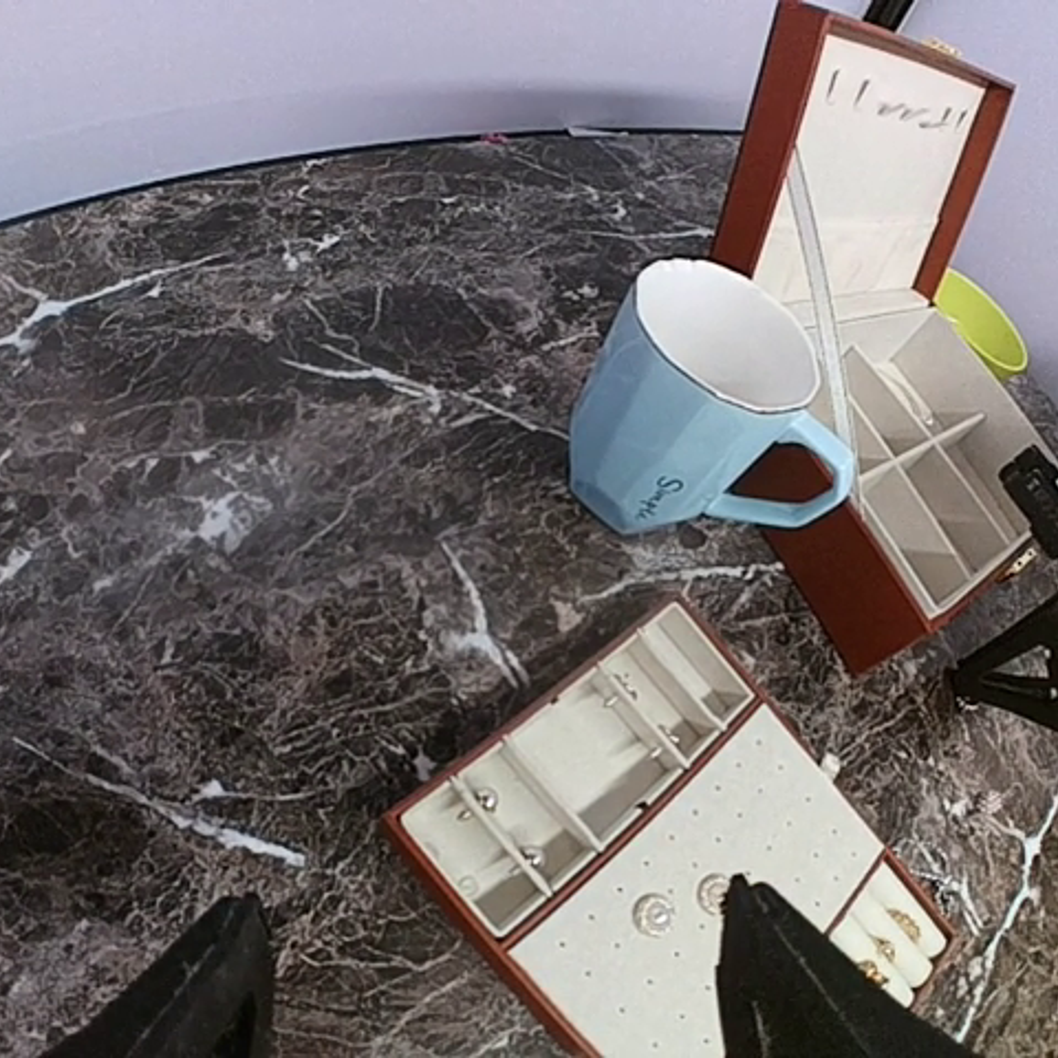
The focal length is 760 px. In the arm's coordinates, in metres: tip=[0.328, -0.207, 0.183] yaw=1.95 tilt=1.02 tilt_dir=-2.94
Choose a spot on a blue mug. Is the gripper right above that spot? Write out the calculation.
Blue mug: at (715, 395)
Where the gripper would land: (361, 953)
Error right in the picture ≈ 0.097 m
Error up in the picture ≈ 0.171 m
Picture right, in the arm's axes = (cos(yaw), sin(yaw)) = (cos(1.95), sin(1.95)) = (-0.370, 0.929)
Picture up, in the arm's axes = (-sin(yaw), cos(yaw)) = (-0.929, -0.370)
Move = error right * picture right + error up * picture up = 0.097 * (-0.370, 0.929) + 0.171 * (-0.929, -0.370) = (-0.195, 0.027) m
Target = tip + move = (0.328, -0.207) + (-0.195, 0.027) = (0.133, -0.180) m
Distance to move = sqrt((-0.195)^2 + 0.027^2) = 0.197 m
Lined up (within 0.02 m)? 0.197 >= 0.02, so no
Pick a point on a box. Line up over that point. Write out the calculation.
Box: at (583, 843)
Where the gripper would land: (361, 953)
Error right in the picture ≈ 0.075 m
Error up in the picture ≈ 0.039 m
Picture right, in the arm's axes = (cos(yaw), sin(yaw)) = (cos(1.95), sin(1.95)) = (-0.370, 0.929)
Picture up, in the arm's axes = (-sin(yaw), cos(yaw)) = (-0.929, -0.370)
Move = error right * picture right + error up * picture up = 0.075 * (-0.370, 0.929) + 0.039 * (-0.929, -0.370) = (-0.064, 0.055) m
Target = tip + move = (0.328, -0.207) + (-0.064, 0.055) = (0.264, -0.152) m
Distance to move = sqrt((-0.064)^2 + 0.055^2) = 0.084 m
Lined up before the move (within 0.02 m)? 0.084 >= 0.02, so no
